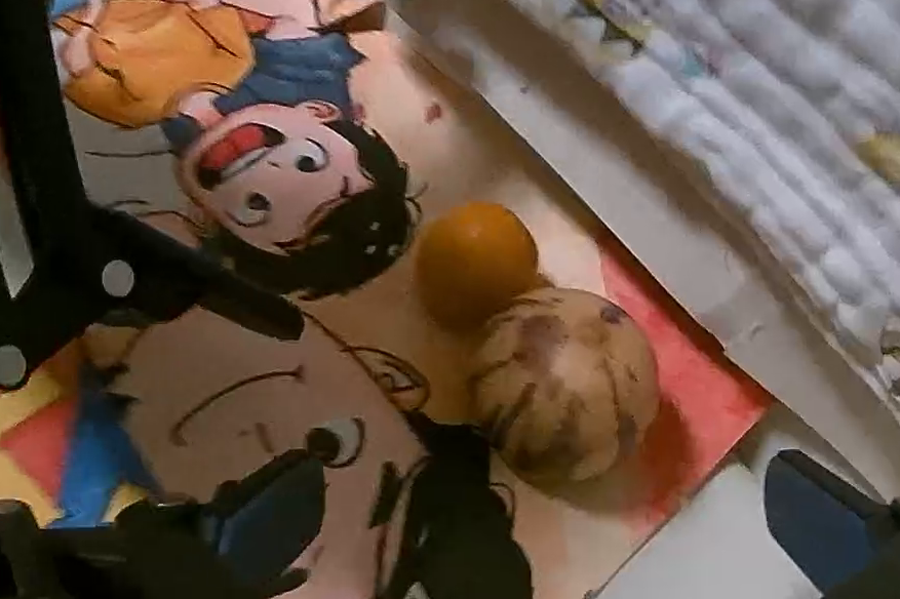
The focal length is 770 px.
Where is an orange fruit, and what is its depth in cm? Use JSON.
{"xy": [476, 256], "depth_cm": 21.1}
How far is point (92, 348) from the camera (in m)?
0.167
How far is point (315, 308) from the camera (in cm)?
20.9
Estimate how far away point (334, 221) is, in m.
0.231
